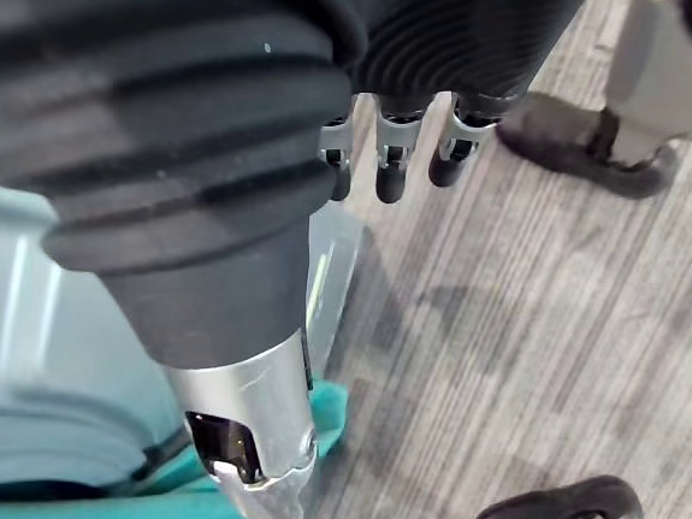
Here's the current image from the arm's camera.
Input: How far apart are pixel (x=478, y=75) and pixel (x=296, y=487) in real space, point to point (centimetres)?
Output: Estimated: 11.1 cm.
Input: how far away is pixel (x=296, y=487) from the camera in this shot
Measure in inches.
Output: Depth: 3.2 in.
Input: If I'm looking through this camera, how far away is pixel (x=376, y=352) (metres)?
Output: Pixel (x=376, y=352) sits about 0.450 m away.
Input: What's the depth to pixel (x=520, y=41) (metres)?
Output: About 0.086 m from the camera.
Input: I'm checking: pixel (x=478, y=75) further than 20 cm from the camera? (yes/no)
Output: no
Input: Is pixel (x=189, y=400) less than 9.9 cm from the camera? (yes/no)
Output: yes
